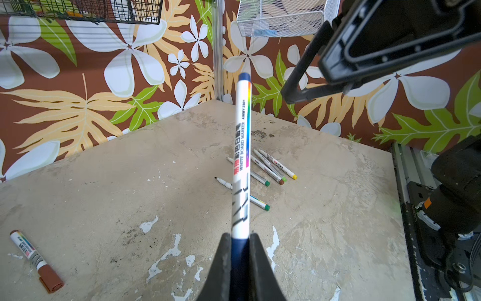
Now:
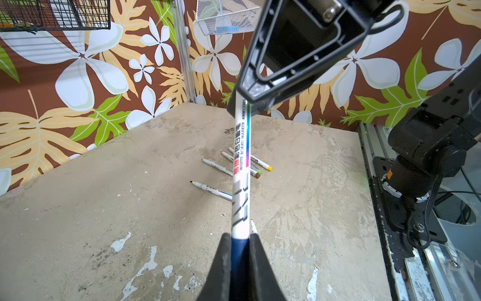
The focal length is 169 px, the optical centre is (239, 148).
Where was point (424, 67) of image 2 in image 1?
[480, 92]
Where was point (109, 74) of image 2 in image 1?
[149, 65]
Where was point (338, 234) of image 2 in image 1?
[364, 257]
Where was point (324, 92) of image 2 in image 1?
[358, 106]
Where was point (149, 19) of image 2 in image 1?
[190, 17]
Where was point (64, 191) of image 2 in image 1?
[102, 168]
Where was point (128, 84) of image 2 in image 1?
[165, 77]
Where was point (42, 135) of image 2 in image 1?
[88, 115]
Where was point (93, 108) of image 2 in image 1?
[132, 96]
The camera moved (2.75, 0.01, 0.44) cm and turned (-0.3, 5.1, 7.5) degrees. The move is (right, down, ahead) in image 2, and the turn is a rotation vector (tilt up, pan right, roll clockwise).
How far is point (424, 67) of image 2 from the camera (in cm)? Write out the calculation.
In image 1: (480, 92)
Lens distortion: small, but non-square pixels can throw off triangulation
Depth by eye ≈ 44.3 cm
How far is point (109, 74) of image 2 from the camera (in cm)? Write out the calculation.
In image 1: (149, 65)
Lens distortion: small, but non-square pixels can throw off triangulation
Depth by eye ≈ 52.1 cm
